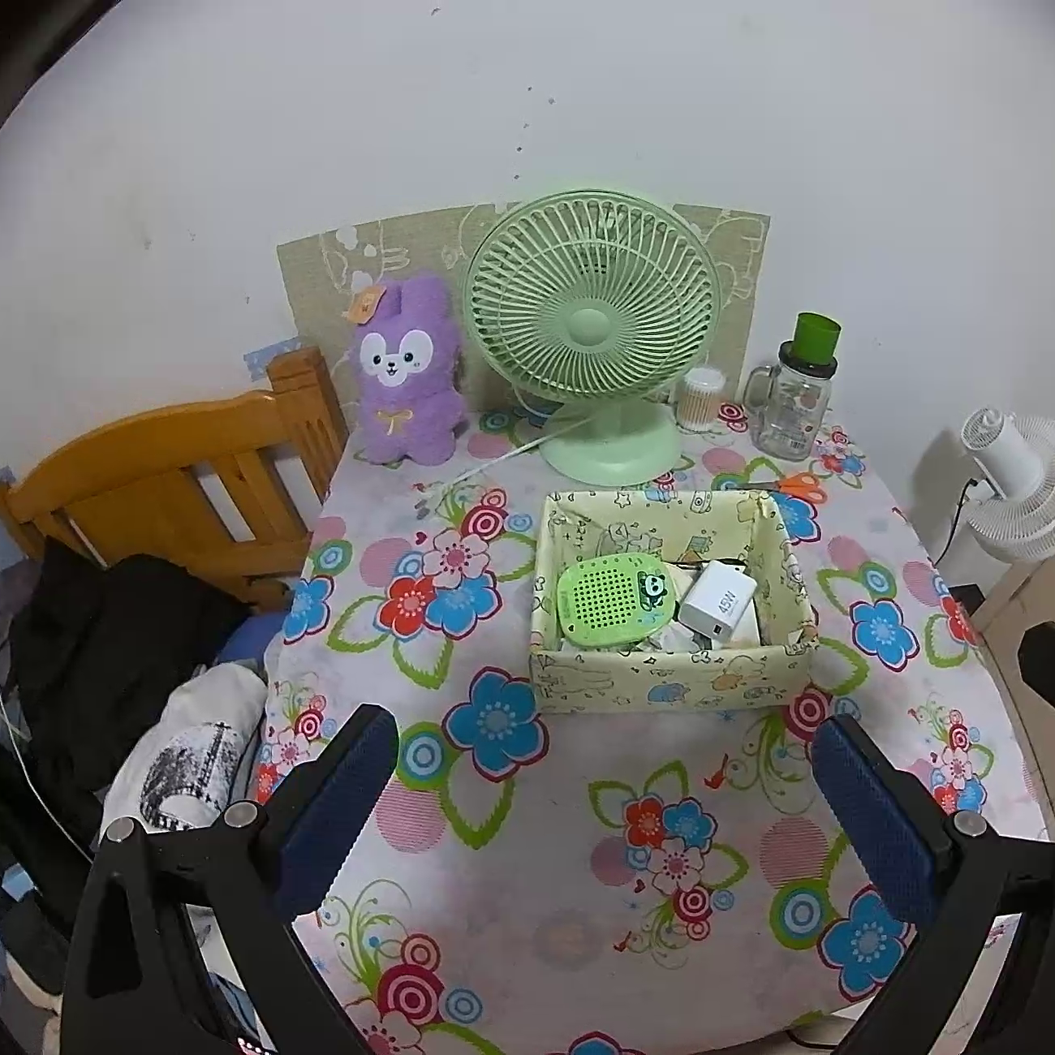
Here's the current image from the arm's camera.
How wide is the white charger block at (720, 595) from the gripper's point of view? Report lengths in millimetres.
Probably around 47 millimetres.
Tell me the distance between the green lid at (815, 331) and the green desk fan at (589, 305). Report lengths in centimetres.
Straight line: 28.3 centimetres.
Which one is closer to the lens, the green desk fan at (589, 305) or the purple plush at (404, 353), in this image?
The green desk fan is the nearer one.
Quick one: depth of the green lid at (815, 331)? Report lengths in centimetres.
Roughly 47.8 centimetres from the viewpoint.
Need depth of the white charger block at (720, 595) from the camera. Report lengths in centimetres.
Maybe 40.1 centimetres.
